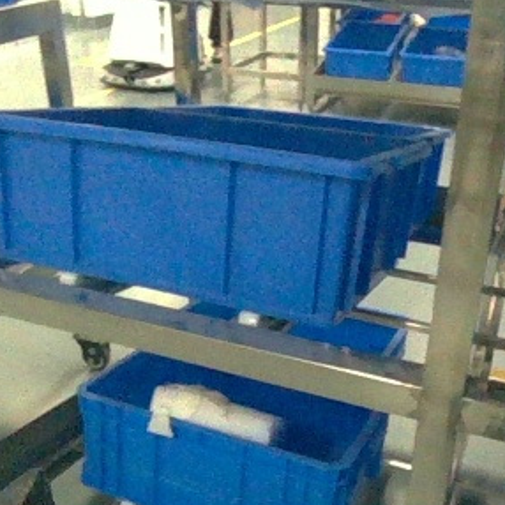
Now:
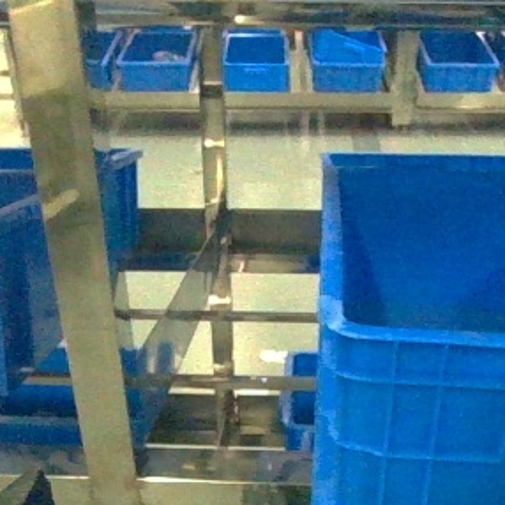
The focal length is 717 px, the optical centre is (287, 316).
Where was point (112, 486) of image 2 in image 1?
[438, 400]
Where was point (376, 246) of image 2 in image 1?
out of view
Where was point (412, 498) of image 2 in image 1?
out of view
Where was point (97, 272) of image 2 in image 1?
[485, 209]
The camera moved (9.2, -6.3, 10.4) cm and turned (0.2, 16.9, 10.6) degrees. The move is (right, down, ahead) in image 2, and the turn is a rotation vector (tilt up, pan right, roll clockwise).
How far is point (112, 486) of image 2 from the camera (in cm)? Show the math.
Same point in image 1: (438, 400)
Lens distortion: small
Without the rotation = (438, 400) rotated by (-0.2, -16.9, -10.6) degrees = (238, 392)
Disparity in x = 238 - 112 = 126 px
Pixels from centre = 238 - 287 = -49 px
Depth = (focal length * move right - pixels from centre * move ahead) / disparity = (717 * 9.2 - (-49) * 10.4) / 126 = (6596.4 - (-509.6)) / 126 = 7106 / 126 = 56.4 cm
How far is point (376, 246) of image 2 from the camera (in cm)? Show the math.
Same point in image 1: out of view, so can't triangulate
Depth ≈ 80.4 cm
